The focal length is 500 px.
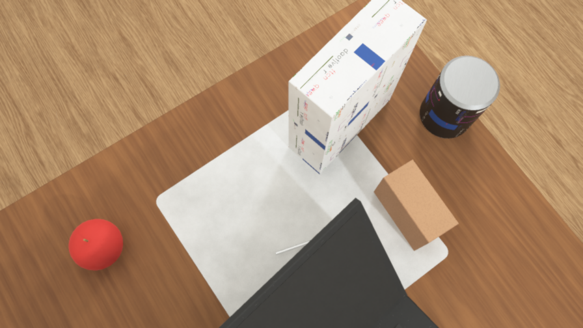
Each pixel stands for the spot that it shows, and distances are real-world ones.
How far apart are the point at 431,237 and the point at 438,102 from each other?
17.3 cm

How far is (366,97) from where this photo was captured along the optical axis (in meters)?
0.573

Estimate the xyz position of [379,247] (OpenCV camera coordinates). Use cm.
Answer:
(9.8, 9.3, 55.9)

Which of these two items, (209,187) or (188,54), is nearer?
(209,187)

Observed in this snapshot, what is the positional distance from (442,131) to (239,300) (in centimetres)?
35.3

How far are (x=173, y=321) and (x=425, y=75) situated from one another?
0.491 metres

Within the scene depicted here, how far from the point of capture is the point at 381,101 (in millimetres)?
678

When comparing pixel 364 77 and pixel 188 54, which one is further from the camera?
pixel 188 54

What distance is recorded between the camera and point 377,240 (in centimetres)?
55.0

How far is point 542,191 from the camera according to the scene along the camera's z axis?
5.318 feet

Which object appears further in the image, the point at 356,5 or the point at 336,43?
the point at 356,5

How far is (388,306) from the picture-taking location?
0.623 metres

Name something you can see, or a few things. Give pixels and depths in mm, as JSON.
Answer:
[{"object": "box", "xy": [414, 205], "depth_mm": 609}, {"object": "can", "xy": [459, 96], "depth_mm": 613}]

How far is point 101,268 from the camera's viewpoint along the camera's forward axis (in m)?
0.625

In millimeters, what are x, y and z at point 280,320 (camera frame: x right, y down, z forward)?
(-11, 158, 509)

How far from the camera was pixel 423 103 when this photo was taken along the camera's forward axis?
699mm

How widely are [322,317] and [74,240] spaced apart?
1.028 feet

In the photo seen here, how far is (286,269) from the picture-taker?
0.485 metres
